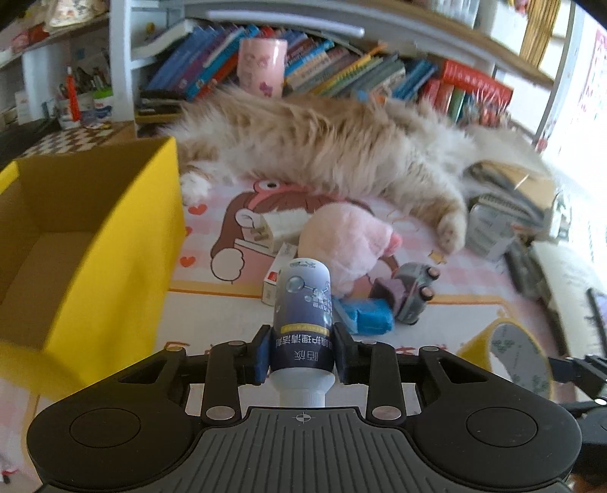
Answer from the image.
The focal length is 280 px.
farther-by the pink plush located at 341,242 vs the white cap located at 302,383: 108 millimetres
farther-by the surface at 279,107 vs the open yellow box located at 95,242: 233 millimetres
farther-by the pink cup located at 262,66 vs the fluffy cat located at 323,151: 59 millimetres
farther-by the blue packet located at 368,316 vs the surface at 293,346: 110 millimetres
range to the surface at 350,220: 224 millimetres
the grey toy car located at 410,292 camera depth: 239 millimetres
depth at the surface at 375,250: 231 millimetres
